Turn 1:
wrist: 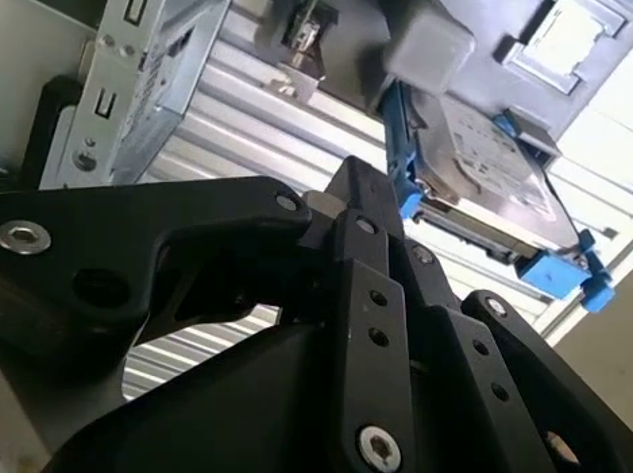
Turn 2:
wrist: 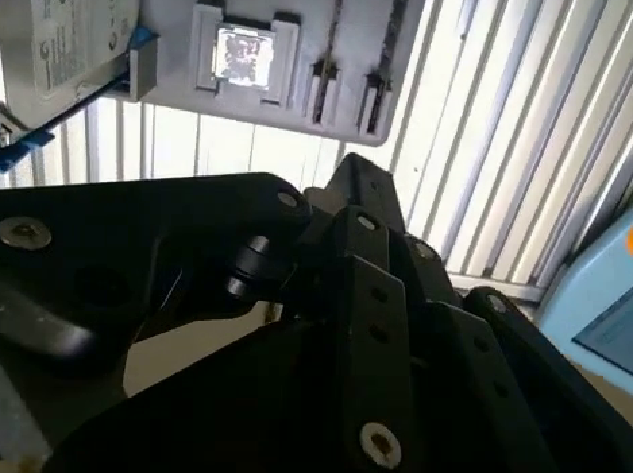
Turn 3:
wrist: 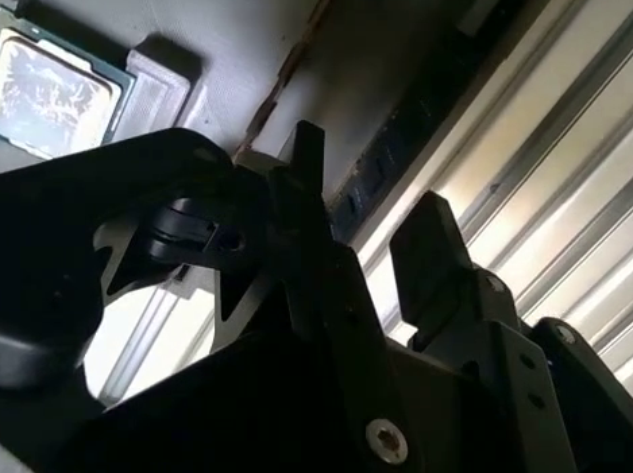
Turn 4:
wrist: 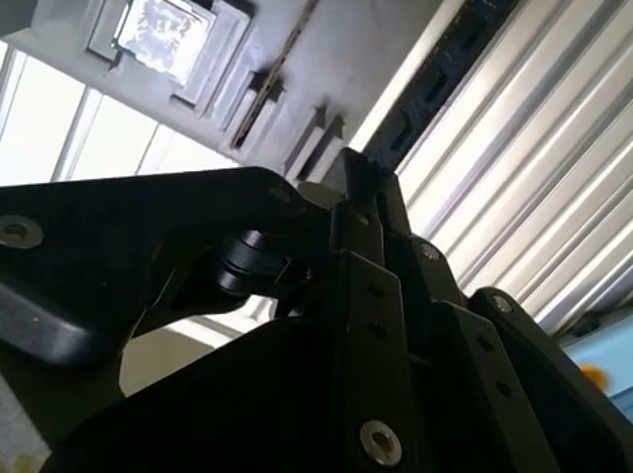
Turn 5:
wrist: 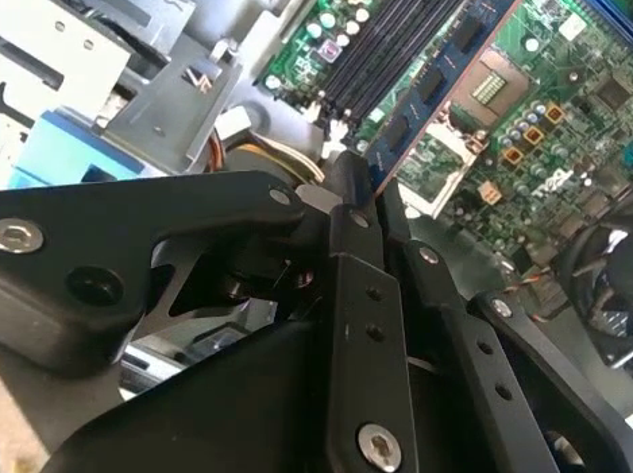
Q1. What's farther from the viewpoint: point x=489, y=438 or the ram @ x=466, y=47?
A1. ram @ x=466, y=47

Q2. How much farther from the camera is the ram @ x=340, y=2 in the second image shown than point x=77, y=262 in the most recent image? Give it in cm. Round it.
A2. 24

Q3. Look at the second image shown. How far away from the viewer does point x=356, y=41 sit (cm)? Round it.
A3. 33

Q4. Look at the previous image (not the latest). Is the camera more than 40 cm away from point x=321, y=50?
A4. No.

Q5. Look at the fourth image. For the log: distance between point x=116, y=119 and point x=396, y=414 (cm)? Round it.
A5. 25

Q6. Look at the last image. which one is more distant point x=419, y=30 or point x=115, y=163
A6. point x=419, y=30

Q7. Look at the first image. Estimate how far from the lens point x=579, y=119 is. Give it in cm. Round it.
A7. 36

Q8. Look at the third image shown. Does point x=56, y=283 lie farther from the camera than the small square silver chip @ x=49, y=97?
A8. No.

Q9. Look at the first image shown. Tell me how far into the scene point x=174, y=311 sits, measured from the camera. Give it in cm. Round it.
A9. 10

